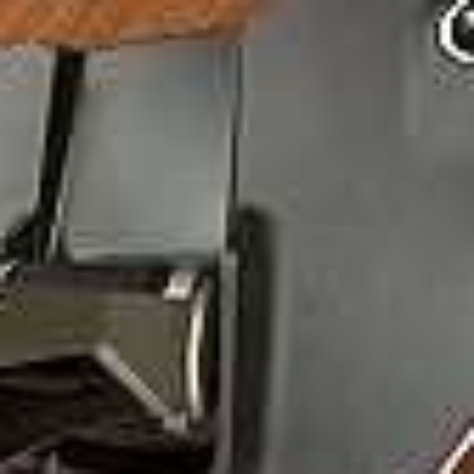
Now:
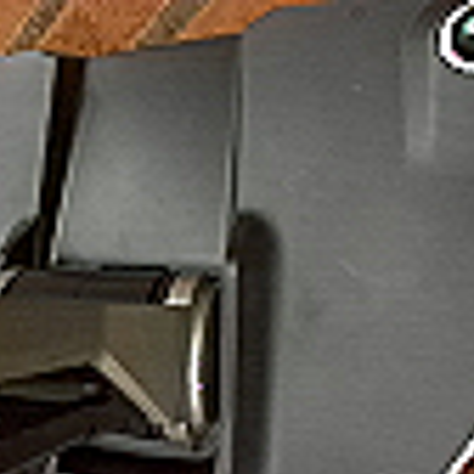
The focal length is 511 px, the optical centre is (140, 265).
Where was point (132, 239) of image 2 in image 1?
[134, 234]
